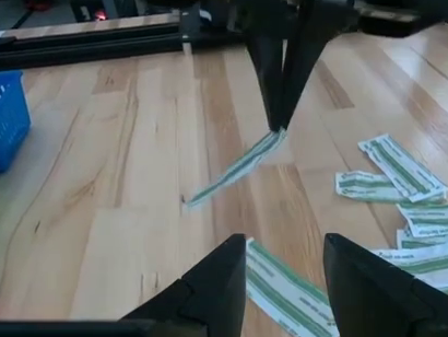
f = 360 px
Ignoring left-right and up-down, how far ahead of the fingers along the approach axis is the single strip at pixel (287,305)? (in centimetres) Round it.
9
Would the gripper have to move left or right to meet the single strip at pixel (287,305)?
right
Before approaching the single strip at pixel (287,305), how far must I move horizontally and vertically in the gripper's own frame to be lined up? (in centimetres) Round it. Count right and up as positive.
(1, -9)
